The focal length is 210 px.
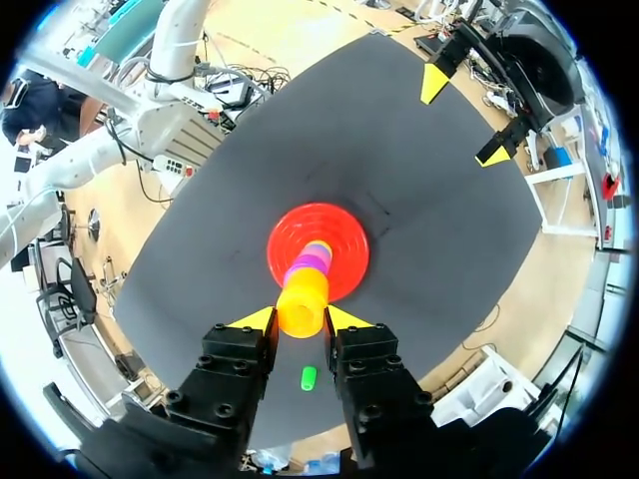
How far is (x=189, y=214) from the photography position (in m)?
0.400

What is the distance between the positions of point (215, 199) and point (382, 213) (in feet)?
1.040

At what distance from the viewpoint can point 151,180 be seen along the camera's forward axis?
1272mm

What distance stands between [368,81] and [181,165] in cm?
57.0

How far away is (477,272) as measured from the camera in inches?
12.40

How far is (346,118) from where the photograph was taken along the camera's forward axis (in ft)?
1.130

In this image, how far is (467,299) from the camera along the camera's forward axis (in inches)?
12.60

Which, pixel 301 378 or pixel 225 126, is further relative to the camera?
pixel 225 126

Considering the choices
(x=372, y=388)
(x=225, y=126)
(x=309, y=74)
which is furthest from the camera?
(x=225, y=126)

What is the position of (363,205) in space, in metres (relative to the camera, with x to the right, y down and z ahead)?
(0.095, -0.048, 0.348)

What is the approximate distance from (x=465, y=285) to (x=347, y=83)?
465 millimetres

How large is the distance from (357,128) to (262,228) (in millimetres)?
253

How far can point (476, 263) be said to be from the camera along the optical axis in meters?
0.315

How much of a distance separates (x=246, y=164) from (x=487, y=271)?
0.533 meters

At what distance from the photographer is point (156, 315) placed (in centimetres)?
43.6

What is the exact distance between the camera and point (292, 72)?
108.6cm

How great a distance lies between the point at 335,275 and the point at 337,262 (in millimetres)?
22

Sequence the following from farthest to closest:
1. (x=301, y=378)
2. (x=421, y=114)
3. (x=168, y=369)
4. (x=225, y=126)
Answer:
(x=225, y=126) > (x=168, y=369) > (x=301, y=378) > (x=421, y=114)

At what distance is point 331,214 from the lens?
333mm

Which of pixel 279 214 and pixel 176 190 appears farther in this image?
pixel 176 190

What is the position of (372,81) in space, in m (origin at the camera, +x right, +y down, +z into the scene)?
(0.131, -0.306, 0.330)

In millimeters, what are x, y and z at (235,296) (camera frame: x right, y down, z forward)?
(-144, 127, 390)

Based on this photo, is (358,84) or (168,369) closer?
(358,84)
